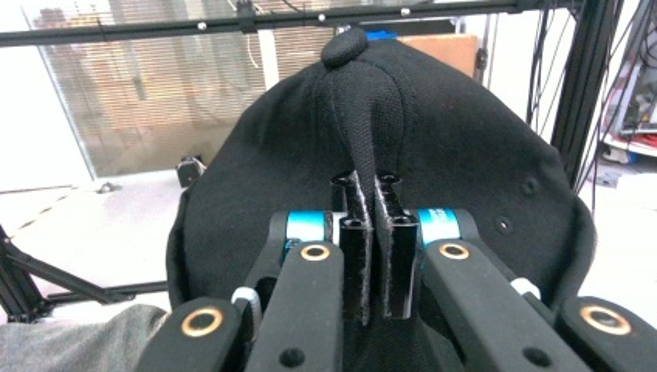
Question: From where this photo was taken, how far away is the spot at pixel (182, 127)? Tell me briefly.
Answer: Approximately 7.3 feet.

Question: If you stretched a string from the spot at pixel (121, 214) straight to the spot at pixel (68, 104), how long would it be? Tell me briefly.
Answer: Approximately 2.6 feet.

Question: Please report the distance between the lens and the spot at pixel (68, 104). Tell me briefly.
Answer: 6.9 feet, roughly.

